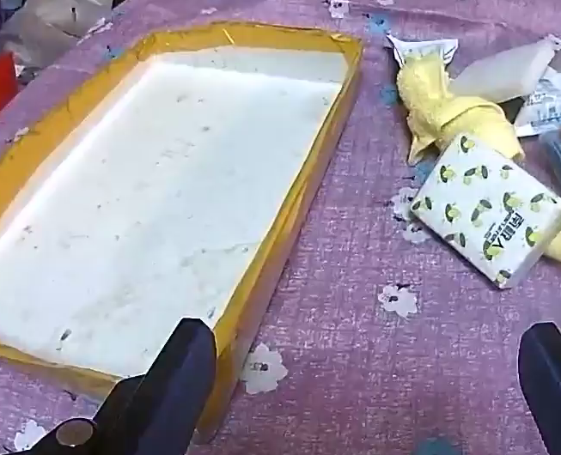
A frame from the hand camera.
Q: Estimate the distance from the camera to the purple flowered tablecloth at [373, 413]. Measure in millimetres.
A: The purple flowered tablecloth at [373, 413] sits about 219 mm away.
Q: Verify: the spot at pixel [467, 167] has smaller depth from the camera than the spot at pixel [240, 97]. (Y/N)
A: Y.
